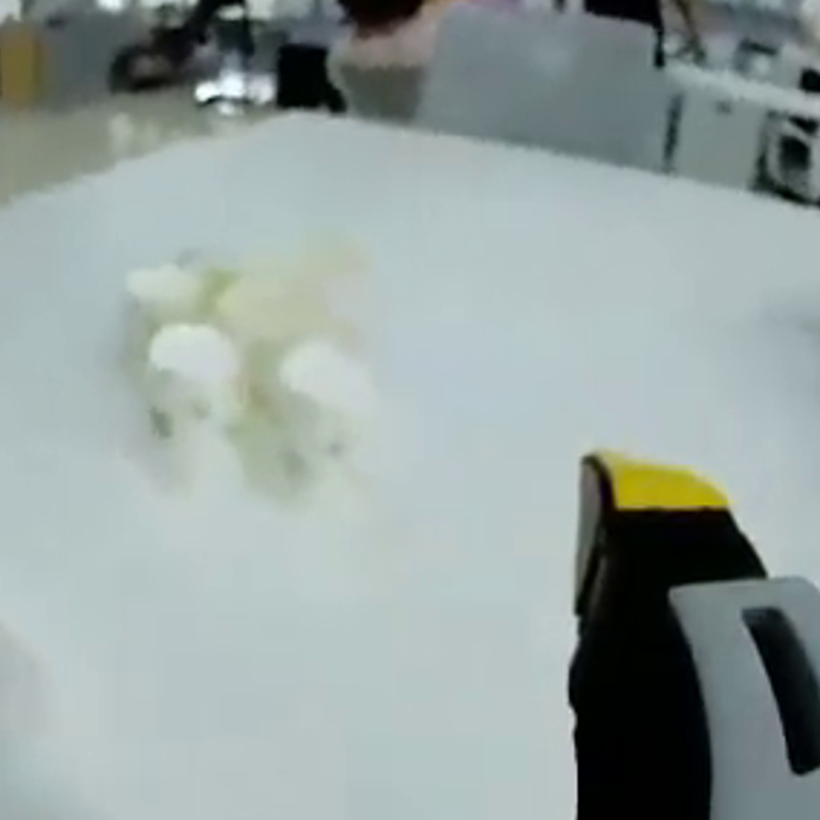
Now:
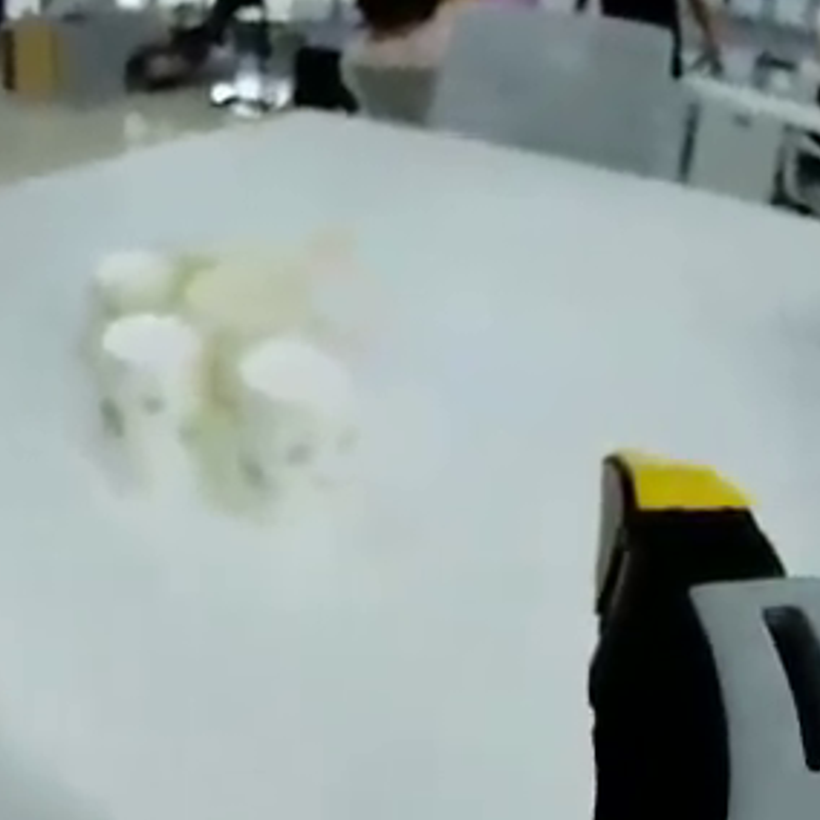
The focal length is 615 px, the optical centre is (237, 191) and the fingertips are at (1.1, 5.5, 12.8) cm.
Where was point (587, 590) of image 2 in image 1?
[568, 591]
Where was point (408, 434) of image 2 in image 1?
[421, 428]
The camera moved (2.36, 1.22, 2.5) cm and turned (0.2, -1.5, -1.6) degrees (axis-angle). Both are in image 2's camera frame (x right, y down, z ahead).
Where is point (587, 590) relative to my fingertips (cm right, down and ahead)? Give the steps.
In image 1: (568, 591)
Lens distortion: too large to triangulate
Depth ~ 21.2 cm
Right of the camera ~ 16.7 cm
Down from the camera ~ 19.1 cm
Offset = (right, down, depth) - fingertips = (16.7, 19.1, 21.2) - (1.1, 5.5, 12.8) = (15.6, 13.6, 8.4) cm
Between the fingers? no
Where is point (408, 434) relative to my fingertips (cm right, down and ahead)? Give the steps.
In image 1: (421, 428)
Lens distortion: too large to triangulate
Depth ~ 34.0 cm
Right of the camera ~ 10.3 cm
Down from the camera ~ 14.7 cm
Offset = (right, down, depth) - fingertips = (10.3, 14.7, 34.0) - (1.1, 5.5, 12.8) = (9.2, 9.2, 21.2) cm
Between the fingers? no
